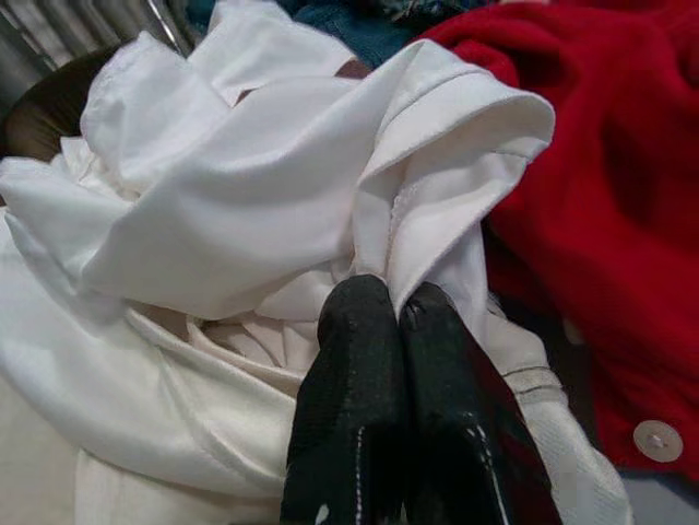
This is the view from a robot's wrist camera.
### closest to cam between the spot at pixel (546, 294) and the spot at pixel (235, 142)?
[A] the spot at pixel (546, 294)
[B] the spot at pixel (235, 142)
B

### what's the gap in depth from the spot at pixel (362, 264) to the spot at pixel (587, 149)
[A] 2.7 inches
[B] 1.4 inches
B

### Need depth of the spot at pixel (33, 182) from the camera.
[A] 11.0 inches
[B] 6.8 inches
B

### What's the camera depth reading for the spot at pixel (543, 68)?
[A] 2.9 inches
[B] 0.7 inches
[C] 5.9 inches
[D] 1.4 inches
C

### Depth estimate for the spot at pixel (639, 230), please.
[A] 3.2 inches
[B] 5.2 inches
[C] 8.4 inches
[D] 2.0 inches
B

